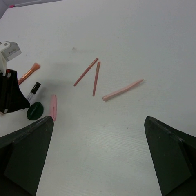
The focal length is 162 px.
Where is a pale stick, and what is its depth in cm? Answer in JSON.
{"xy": [123, 90], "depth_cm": 37.8}
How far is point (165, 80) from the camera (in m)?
0.364
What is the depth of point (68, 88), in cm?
44.0
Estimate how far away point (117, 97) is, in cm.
38.2
